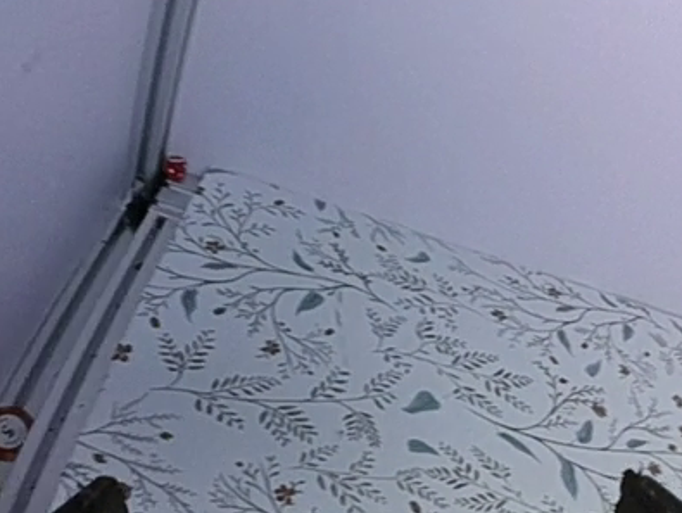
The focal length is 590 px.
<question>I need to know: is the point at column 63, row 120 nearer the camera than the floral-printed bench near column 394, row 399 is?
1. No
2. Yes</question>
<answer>2.</answer>
